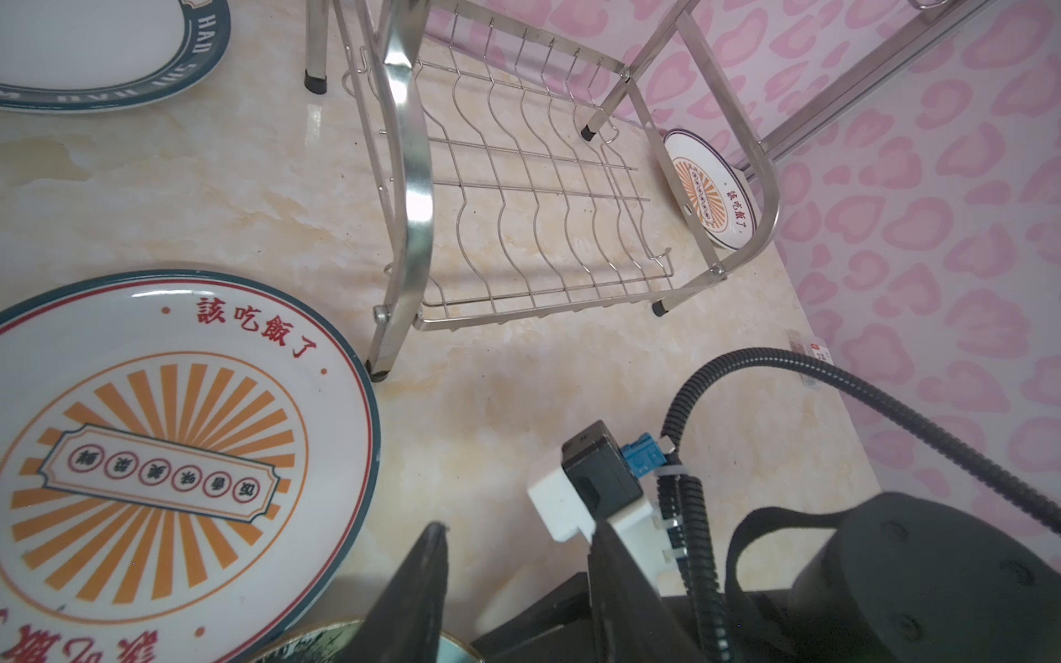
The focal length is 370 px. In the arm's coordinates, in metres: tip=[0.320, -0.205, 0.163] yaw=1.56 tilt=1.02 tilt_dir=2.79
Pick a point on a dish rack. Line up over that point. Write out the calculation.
Dish rack: at (510, 173)
Going straight down, the gripper lands at: (383, 540)
Error right in the image ≈ 0.076 m
Error up in the image ≈ 0.307 m
Image right, in the arm's axes = (cos(yaw), sin(yaw)) = (cos(1.56), sin(1.56)) = (0.011, 1.000)
Image up, in the arm's axes = (-sin(yaw), cos(yaw)) = (-1.000, 0.011)
Move = error right × image right + error up × image up = 0.076 × (0.011, 1.000) + 0.307 × (-1.000, 0.011) = (-0.306, 0.079) m
New position = tip + move = (0.320, -0.205) + (-0.306, 0.079) = (0.014, -0.126) m
Length of the move = √((-0.306)² + 0.079²) = 0.316 m
Lined up to begin with (within 0.02 m)? 0.316 ≥ 0.02, so no
